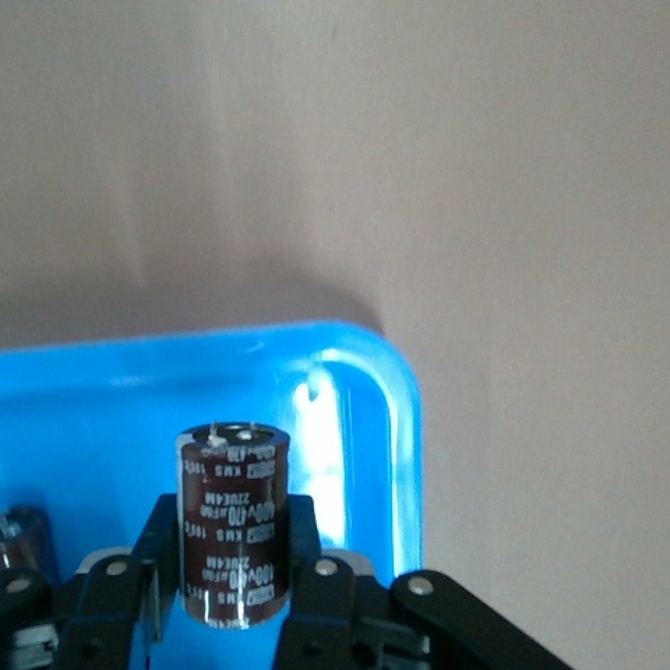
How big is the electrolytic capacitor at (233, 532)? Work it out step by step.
Physical size: about 4.9 cm
Opposite edges: (233, 423), (233, 627)
Apparent size = 627 - 423 = 204 px
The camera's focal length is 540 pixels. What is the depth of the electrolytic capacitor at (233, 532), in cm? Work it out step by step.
Distance from the camera = focal length * physical size / apparent size = 540 * 4.9 / 204 = 13.0 cm
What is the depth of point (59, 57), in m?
0.192
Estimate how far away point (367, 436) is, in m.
0.219
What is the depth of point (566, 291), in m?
0.225
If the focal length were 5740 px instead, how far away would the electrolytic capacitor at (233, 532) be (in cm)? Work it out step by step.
Distance from the camera = focal length * physical size / apparent size = 5740 * 4.9 / 204 = 137.9 cm
